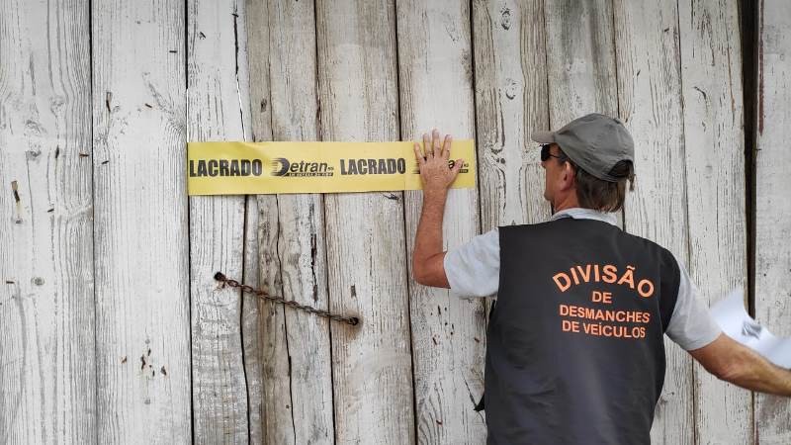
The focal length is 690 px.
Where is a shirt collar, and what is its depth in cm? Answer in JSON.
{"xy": [585, 215], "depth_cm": 178.3}
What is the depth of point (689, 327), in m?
1.777
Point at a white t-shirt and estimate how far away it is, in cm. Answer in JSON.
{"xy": [485, 281], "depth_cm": 175.7}
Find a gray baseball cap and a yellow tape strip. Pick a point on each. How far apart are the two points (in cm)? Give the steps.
Gray baseball cap: pixel (592, 143), depth ≈ 177.2 cm
Yellow tape strip: pixel (311, 167), depth ≈ 198.1 cm
Gap across the image ≈ 75.0 cm
Depth gap = 198.1 − 177.2 = 20.9 cm
Total distance = √(gap across the image² + depth gap²) = √(75.0² + 20.9²) = 77.9 cm
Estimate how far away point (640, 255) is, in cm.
172.8
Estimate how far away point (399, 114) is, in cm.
204.5
